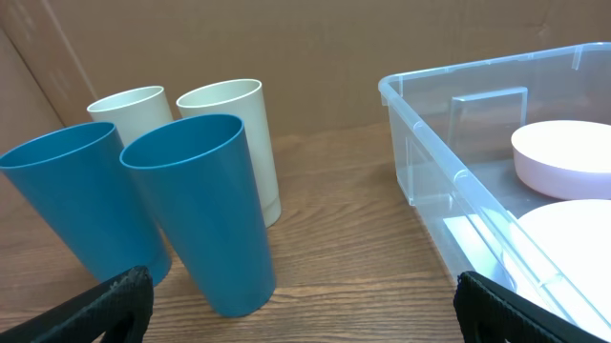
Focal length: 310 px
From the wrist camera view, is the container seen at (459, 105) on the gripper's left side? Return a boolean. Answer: False
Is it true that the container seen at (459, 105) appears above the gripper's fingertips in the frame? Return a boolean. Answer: True.
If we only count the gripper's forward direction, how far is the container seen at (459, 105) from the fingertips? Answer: 12.3 inches.
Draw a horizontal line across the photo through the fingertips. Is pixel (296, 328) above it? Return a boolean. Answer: False.
